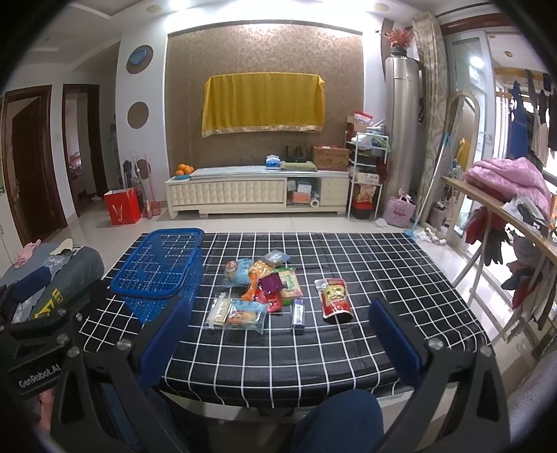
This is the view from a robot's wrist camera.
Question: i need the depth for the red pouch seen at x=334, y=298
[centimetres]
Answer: 49.2

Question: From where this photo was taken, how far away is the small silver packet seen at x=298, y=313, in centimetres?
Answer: 45.4

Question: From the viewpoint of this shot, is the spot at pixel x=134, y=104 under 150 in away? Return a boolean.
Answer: true

